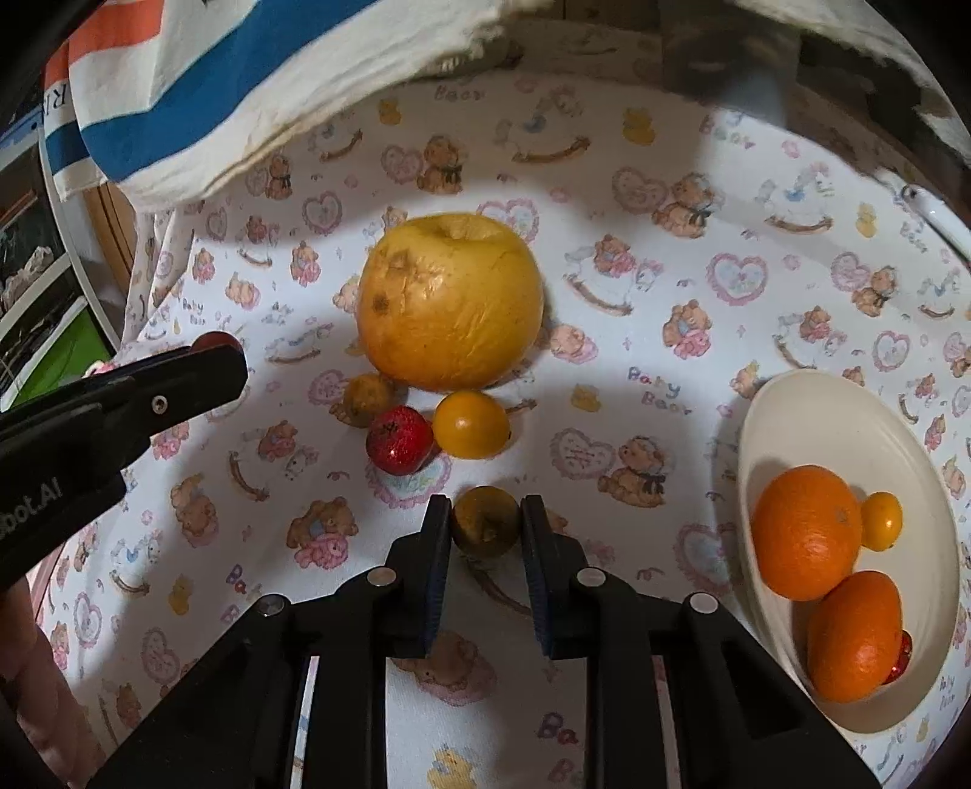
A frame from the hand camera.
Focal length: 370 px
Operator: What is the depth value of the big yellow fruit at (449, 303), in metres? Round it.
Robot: About 0.13 metres from the camera.
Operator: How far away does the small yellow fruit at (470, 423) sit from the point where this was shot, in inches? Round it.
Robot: 6 inches from the camera.
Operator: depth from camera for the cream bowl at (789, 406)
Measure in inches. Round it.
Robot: I'd estimate 6 inches.
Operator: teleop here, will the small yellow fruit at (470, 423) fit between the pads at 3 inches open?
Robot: yep
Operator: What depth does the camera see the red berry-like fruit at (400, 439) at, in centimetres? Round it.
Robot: Depth: 14 centimetres.
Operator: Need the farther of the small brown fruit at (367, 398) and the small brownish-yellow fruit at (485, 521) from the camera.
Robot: The more distant is the small brown fruit.
